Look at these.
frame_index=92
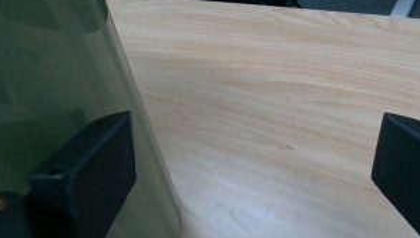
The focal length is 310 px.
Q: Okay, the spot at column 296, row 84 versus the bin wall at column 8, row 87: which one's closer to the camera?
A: the bin wall at column 8, row 87
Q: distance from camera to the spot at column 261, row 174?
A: 0.204 metres
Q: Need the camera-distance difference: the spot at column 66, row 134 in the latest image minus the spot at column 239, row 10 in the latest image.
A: -0.289 metres
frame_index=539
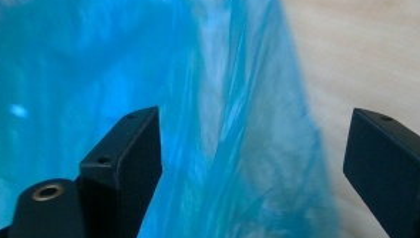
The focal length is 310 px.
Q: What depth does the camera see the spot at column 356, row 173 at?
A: 0.097 metres
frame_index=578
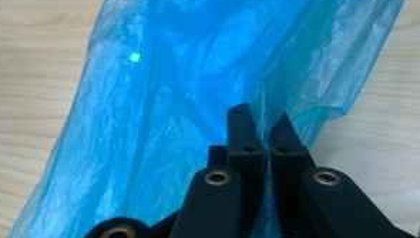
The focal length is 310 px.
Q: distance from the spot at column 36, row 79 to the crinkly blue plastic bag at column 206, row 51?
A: 0.130 metres
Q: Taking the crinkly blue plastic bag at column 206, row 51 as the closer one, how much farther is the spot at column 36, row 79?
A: 0.033 metres
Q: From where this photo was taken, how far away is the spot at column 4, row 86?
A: 0.233 metres
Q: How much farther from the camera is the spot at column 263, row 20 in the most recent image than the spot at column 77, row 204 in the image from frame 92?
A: 0.124 metres
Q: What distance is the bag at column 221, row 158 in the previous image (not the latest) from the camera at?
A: 0.157 metres
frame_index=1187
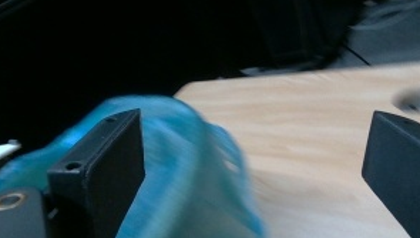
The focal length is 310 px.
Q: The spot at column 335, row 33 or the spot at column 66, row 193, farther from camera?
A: the spot at column 335, row 33
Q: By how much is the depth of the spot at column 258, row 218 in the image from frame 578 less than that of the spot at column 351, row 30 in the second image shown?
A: 0.090 metres
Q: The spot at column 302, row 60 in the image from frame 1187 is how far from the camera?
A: 1.642 metres
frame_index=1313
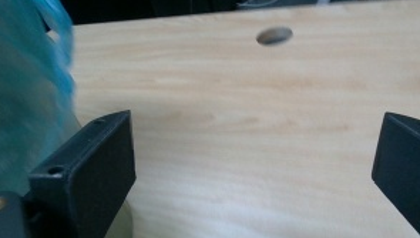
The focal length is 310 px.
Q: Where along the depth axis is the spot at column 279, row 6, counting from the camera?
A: 1.840 metres
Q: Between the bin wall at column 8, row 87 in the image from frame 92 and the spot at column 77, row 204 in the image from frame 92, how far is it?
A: 0.029 metres
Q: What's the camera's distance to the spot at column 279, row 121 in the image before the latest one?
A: 0.493 metres
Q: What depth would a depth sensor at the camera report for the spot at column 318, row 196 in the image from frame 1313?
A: 0.228 metres
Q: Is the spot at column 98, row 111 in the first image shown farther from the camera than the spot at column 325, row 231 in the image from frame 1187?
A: no
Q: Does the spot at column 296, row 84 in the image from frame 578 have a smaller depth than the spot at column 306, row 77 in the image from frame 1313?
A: yes
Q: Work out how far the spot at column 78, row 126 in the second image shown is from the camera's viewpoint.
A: 0.189 metres
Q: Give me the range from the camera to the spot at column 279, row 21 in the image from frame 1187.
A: 1.544 metres
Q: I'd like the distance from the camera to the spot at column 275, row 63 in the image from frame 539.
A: 0.173 metres
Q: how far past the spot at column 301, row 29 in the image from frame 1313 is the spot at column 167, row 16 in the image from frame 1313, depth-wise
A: 1.218 metres
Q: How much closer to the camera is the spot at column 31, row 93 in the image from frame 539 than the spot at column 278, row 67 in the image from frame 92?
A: 0.067 metres
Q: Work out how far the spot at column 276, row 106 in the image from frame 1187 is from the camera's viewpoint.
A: 0.535 metres
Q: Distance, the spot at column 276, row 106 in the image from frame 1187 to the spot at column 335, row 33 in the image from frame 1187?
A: 1.361 metres
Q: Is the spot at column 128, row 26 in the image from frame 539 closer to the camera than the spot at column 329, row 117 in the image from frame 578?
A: no
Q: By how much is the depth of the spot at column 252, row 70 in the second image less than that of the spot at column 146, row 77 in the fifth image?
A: 0.260 metres
